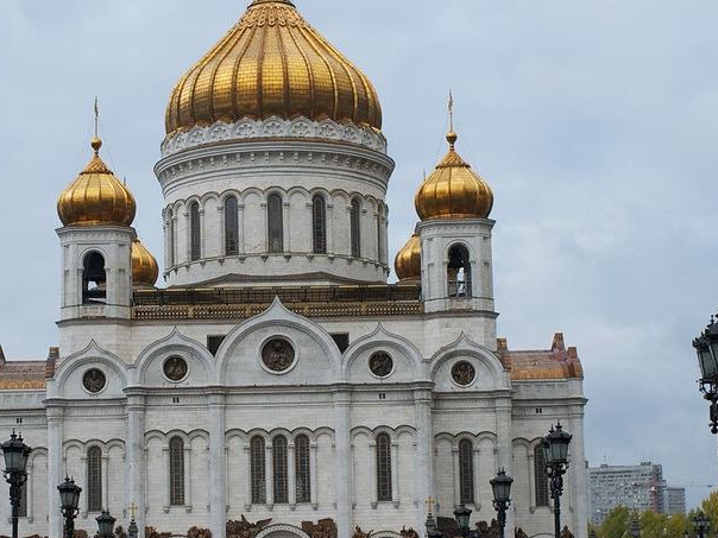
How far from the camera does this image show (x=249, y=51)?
209ft

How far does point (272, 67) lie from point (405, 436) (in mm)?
14748

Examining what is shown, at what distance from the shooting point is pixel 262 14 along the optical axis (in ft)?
219

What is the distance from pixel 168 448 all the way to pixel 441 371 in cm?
939

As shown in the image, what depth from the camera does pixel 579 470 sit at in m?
60.8

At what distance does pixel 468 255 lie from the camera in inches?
2336

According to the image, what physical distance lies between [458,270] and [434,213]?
101 inches

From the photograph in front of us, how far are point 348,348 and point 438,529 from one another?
13029 mm

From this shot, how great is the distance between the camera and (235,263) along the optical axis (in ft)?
201

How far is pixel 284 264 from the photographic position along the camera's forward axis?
201 feet

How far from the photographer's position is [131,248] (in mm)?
60208

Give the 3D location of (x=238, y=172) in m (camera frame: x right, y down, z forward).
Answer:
(-4.27, -3.40, 61.82)

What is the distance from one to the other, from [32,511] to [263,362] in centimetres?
938

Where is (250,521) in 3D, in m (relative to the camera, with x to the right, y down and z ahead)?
(-3.51, 8.17, 56.06)

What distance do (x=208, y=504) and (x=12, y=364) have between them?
10116 mm

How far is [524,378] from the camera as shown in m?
59.8

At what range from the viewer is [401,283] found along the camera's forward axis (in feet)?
204

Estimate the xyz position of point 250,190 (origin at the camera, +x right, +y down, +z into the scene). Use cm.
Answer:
(-384, -276, 6172)
